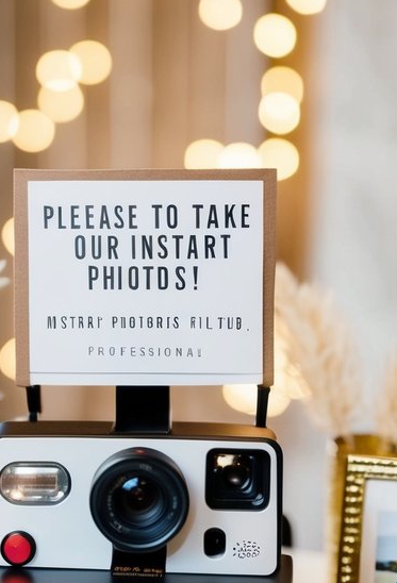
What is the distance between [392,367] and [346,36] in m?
0.99

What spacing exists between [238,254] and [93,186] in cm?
15

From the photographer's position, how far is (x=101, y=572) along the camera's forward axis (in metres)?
1.00

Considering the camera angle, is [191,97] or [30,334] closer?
[30,334]

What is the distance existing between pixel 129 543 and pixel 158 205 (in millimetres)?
307

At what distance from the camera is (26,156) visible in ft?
8.88

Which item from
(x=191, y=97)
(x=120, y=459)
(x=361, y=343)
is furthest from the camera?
(x=191, y=97)

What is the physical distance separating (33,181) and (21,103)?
1.69 metres

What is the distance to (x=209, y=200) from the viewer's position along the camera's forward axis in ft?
3.48

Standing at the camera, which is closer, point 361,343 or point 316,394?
point 316,394

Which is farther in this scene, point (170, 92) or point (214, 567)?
point (170, 92)

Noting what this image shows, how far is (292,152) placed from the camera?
2369 mm

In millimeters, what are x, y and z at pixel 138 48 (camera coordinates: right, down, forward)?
(-132, -536, 2543)

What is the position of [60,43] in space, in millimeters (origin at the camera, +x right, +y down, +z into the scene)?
(-315, -566, 2614)

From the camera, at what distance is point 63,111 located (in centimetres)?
264

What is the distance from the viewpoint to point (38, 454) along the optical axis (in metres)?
1.01

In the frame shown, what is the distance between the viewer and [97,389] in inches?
107

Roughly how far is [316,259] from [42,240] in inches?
50.5

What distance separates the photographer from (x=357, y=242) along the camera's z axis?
206 cm

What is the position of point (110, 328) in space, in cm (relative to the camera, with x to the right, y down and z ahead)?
(-8, 3, 106)

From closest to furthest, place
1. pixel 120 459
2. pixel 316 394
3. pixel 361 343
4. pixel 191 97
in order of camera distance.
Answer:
pixel 120 459
pixel 316 394
pixel 361 343
pixel 191 97

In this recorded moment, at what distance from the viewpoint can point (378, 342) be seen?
2.01 m

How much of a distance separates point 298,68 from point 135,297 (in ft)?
4.66
